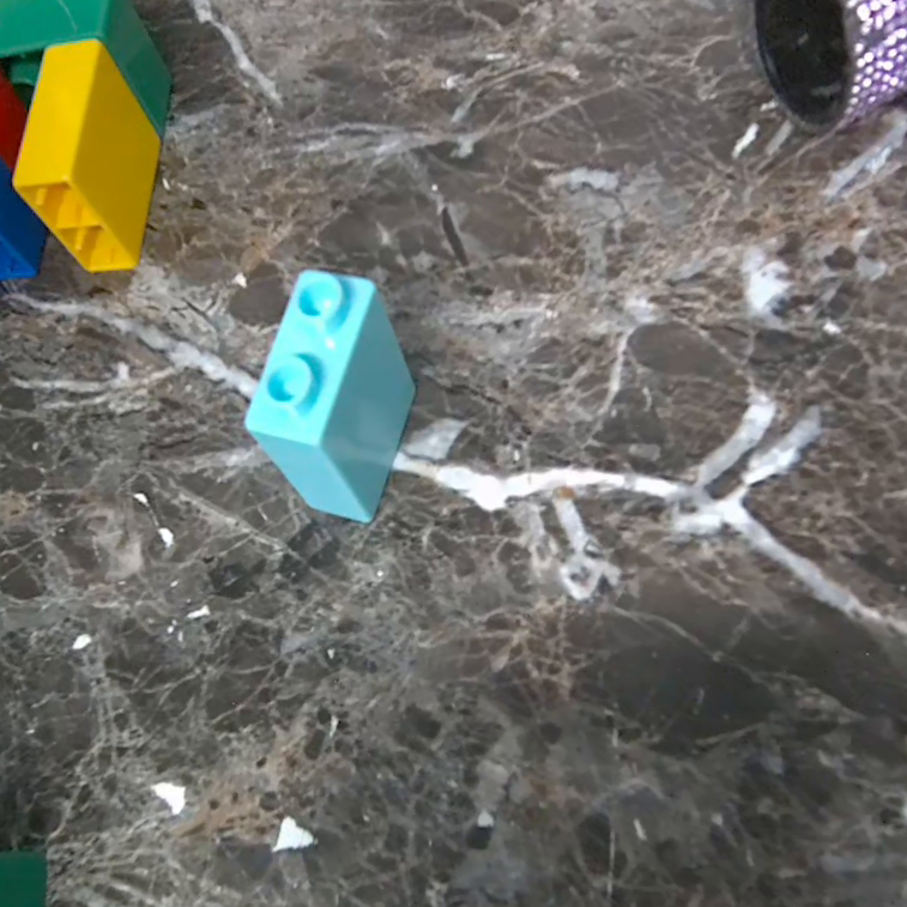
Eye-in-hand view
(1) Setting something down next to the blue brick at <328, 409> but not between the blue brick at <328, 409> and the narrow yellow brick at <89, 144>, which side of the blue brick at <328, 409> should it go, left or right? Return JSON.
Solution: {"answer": "right"}
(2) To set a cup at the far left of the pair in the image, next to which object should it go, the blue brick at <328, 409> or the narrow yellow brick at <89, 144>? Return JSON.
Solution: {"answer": "the narrow yellow brick"}
